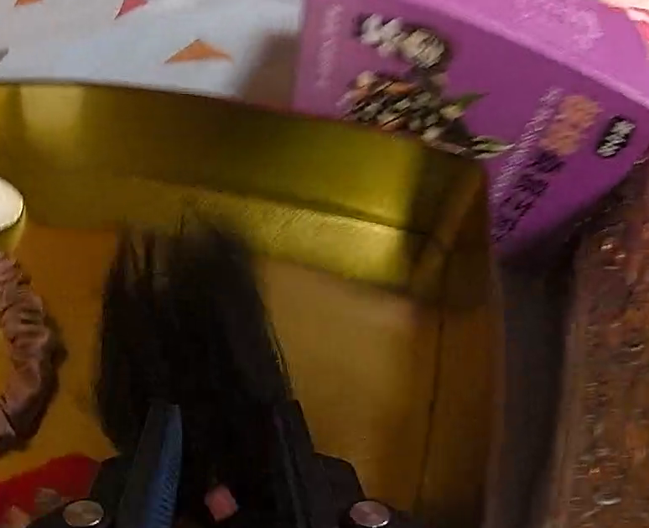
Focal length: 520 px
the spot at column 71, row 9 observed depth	27.4 centimeters
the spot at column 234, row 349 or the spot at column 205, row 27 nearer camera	The spot at column 234, row 349
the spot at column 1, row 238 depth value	18.3 centimeters
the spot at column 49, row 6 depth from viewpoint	27.6 centimeters
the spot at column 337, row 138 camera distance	17.3 centimeters
